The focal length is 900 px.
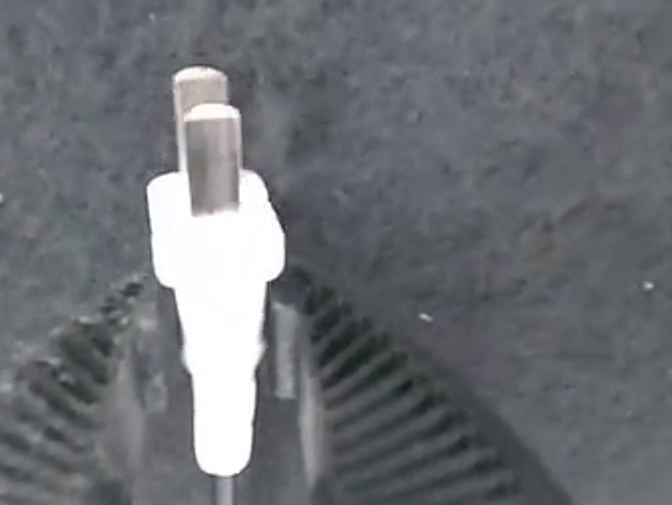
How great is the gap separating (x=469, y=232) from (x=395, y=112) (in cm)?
2.0

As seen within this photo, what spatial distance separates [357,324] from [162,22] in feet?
0.144

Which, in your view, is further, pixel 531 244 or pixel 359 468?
pixel 531 244

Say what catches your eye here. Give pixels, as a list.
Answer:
- prongs [202, 130]

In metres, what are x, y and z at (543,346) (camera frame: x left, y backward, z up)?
(-0.029, -0.131, -0.013)

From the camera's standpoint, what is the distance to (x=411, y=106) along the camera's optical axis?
11.4 centimetres

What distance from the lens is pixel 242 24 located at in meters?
0.107

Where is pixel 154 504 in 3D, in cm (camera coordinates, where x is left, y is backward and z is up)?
(2.7, -13.7, -3.7)

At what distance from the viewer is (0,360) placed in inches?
4.90

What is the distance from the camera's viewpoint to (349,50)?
110mm

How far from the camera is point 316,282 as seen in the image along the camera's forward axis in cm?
12.2

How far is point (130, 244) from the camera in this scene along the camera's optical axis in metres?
0.118

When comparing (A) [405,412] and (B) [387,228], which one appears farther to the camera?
(B) [387,228]

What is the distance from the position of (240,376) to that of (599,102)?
0.188ft

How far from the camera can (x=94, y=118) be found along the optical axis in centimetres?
11.1

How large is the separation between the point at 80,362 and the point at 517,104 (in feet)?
0.204

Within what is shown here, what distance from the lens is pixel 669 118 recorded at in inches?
4.66
